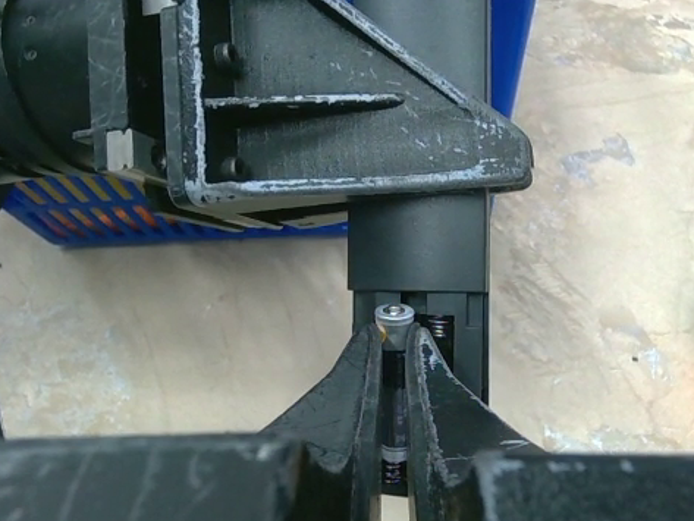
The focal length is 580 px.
the remote control near (x=418, y=247) depth value	15 cm
the spot at (x=118, y=241) observed depth	43 cm
distance from camera to the spot at (x=596, y=281)	35 cm
closer to camera (the spot at (x=682, y=261) vs the spot at (x=162, y=27))	The spot at (x=162, y=27)
the spot at (x=662, y=22) distance from viewpoint	49 cm
closer to camera (the spot at (x=514, y=3) vs the thin battery near (x=391, y=317))	The thin battery near (x=391, y=317)
